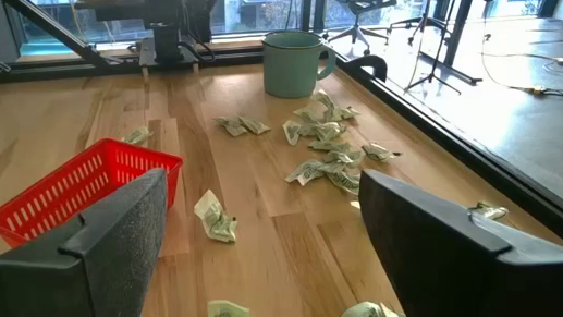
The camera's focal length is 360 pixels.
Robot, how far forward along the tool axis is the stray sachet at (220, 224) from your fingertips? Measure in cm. 21.8 centimetres
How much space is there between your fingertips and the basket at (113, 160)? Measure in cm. 34.5 centimetres
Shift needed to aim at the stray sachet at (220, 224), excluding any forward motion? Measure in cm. 2.5 centimetres to the left, 17.7 centimetres down
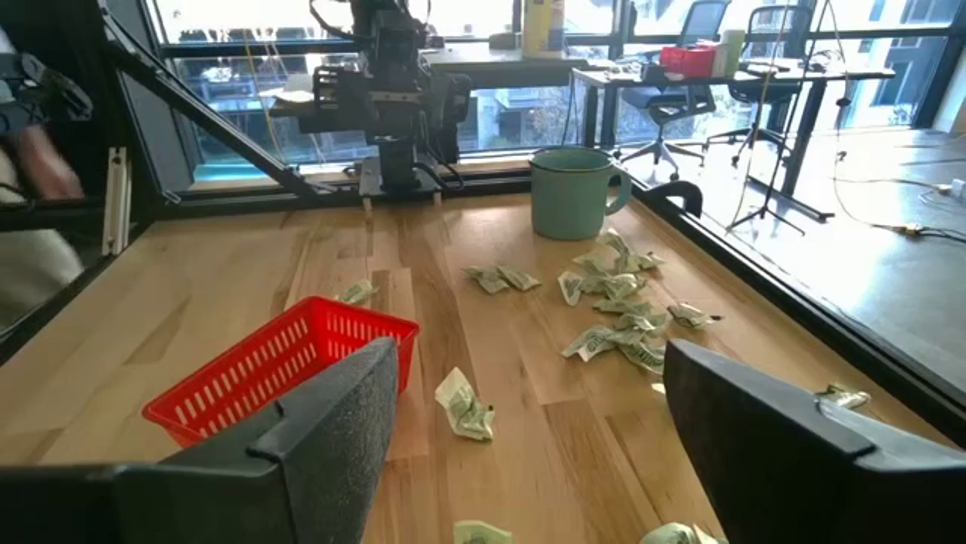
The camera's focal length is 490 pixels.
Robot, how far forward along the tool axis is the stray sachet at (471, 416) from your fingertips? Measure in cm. 21.8 centimetres
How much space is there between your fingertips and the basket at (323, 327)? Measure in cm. 34.5 centimetres
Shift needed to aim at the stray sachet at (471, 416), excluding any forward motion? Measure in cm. 2.5 centimetres to the left, 17.8 centimetres down
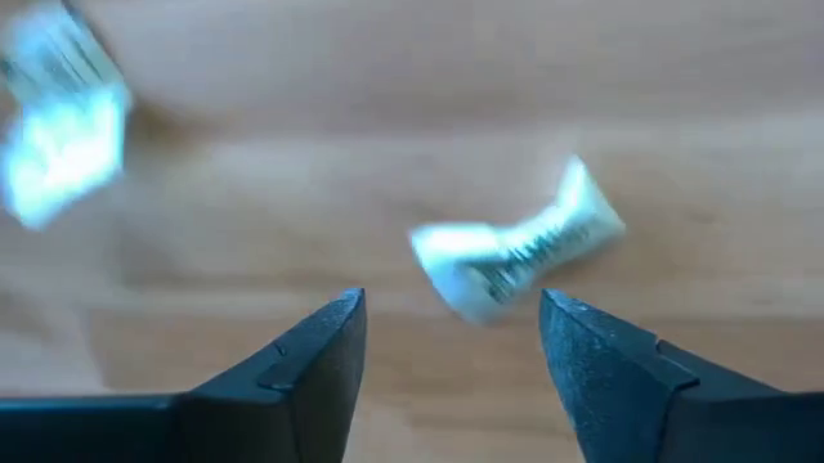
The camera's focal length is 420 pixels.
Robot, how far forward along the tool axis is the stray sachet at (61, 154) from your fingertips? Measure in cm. 2.0 centimetres
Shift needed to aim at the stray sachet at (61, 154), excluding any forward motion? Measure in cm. 11.0 centimetres to the left, 3.6 centimetres up
